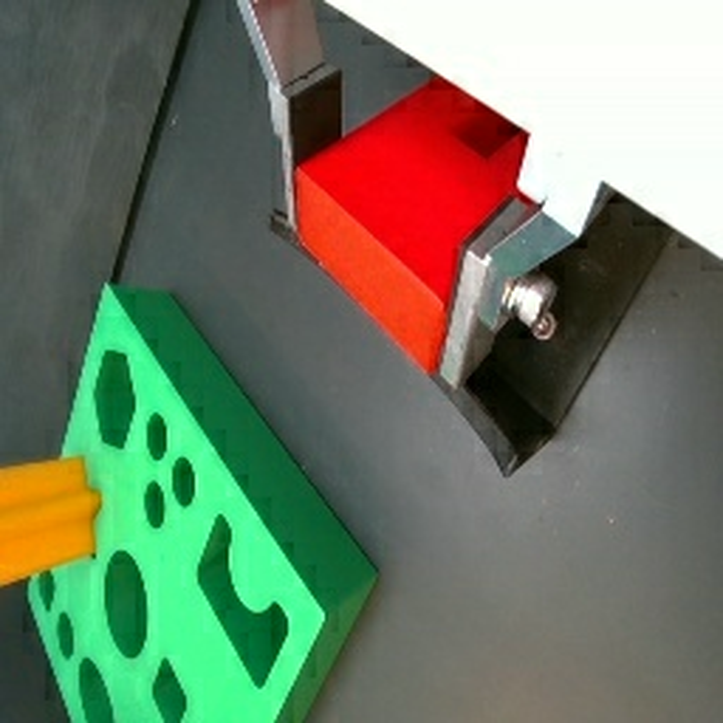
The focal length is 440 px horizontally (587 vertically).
* **range delta the spot at (292,631) minus the spot at (611,543):** 2.9 cm
* **the spot at (230,690) depth value:** 23.5 cm
* **the spot at (538,29) to the spot at (368,264) dist:** 8.3 cm
* **the spot at (377,357) depth from viewpoint:** 24.3 cm
* **less depth (the spot at (368,264) vs the spot at (543,184)):** the spot at (543,184)
* **measured distance the spot at (230,690) to the spot at (377,357):** 15.6 cm
* **the spot at (538,29) depth estimate:** 6.6 cm
* **line length the spot at (543,184) to the spot at (292,631):** 18.4 cm
